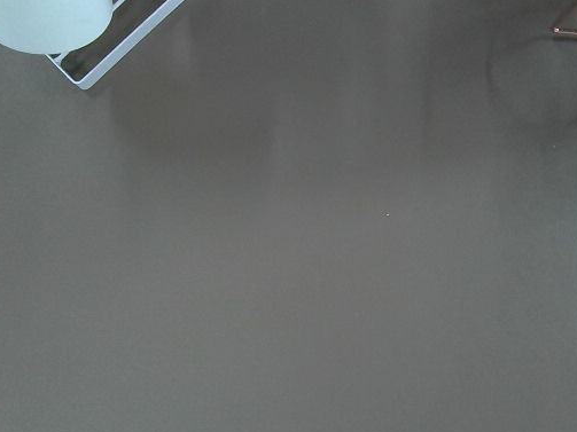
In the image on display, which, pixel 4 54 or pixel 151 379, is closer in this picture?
pixel 151 379

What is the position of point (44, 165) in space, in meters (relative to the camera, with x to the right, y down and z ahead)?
(-0.177, -0.037, 0.388)

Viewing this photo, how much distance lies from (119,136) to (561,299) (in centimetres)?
33.3

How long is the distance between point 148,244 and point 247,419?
139 mm

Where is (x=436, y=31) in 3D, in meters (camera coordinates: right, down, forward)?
(0.109, -0.136, 0.388)

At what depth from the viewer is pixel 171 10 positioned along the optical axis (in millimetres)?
396

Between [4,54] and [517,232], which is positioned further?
[4,54]

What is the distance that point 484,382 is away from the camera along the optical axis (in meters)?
0.364

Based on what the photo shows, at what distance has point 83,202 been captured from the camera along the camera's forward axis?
15.15 inches

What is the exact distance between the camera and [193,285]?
377 mm

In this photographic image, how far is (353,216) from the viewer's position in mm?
377

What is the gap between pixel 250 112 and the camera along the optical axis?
387 mm

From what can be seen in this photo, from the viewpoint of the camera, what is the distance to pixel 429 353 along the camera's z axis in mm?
367

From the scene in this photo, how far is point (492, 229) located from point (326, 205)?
118 mm

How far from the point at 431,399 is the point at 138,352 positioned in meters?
0.204

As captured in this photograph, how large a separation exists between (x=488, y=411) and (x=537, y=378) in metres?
0.041

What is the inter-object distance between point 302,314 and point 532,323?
0.522 feet

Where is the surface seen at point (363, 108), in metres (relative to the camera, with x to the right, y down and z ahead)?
(0.054, -0.078, 0.384)

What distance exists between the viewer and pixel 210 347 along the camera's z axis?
37.3 centimetres

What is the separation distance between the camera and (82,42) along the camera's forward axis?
30.1 centimetres
